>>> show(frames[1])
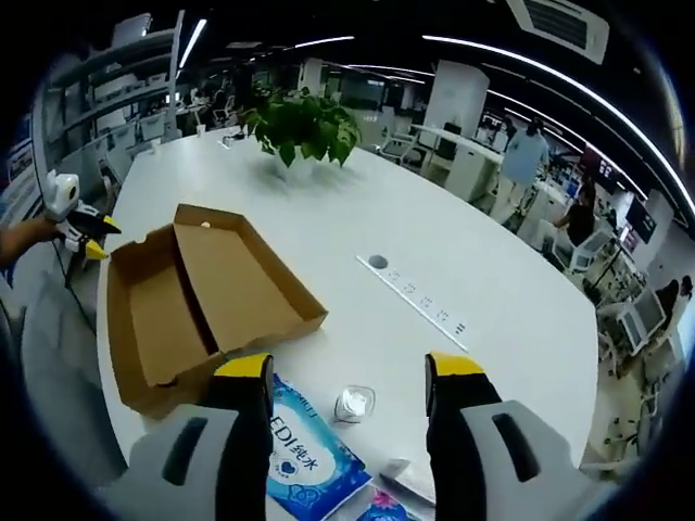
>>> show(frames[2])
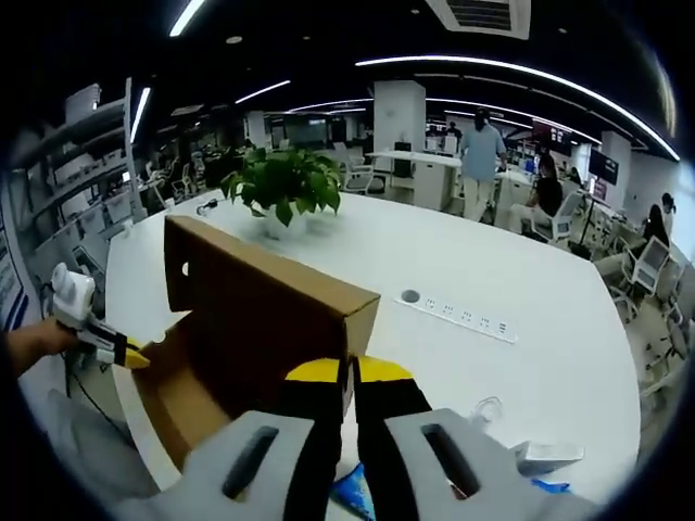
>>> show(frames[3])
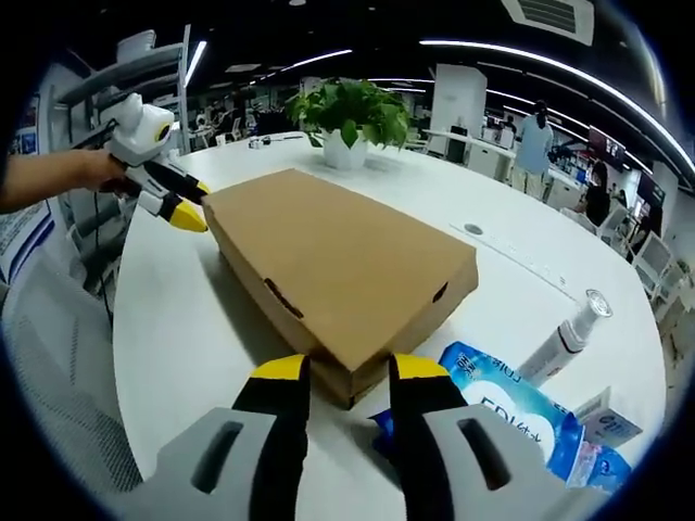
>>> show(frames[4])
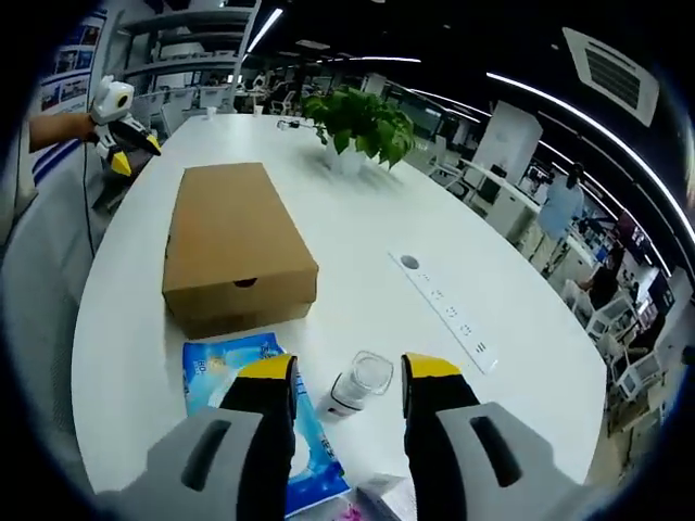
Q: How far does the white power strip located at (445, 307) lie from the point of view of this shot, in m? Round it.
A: 0.37 metres
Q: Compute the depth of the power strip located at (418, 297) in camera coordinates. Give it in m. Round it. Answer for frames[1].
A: 0.41 metres
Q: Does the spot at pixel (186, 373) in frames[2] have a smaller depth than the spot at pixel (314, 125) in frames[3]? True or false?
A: True
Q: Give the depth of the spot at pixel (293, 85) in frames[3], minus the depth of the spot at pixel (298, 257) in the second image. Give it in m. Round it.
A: 4.43 metres
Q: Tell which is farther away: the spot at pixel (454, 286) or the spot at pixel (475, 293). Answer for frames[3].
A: The spot at pixel (475, 293)
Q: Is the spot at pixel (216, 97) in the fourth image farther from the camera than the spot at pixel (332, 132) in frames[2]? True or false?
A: False
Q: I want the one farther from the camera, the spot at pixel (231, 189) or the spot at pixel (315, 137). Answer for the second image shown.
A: The spot at pixel (315, 137)
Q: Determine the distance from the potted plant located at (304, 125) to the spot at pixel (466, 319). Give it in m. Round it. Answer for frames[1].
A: 0.62 metres
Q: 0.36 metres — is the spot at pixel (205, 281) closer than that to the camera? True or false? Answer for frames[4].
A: True
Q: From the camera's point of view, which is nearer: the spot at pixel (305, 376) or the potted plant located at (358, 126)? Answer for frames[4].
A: The spot at pixel (305, 376)
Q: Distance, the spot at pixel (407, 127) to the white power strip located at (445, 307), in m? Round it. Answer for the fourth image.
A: 0.53 metres
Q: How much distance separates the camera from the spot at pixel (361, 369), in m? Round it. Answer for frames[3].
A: 0.10 metres
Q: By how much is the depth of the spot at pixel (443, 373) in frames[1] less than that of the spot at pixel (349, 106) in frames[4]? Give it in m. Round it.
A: 0.44 metres
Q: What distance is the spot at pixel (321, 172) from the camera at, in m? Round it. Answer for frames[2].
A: 0.62 metres
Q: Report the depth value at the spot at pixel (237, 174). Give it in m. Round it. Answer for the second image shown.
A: 0.59 metres
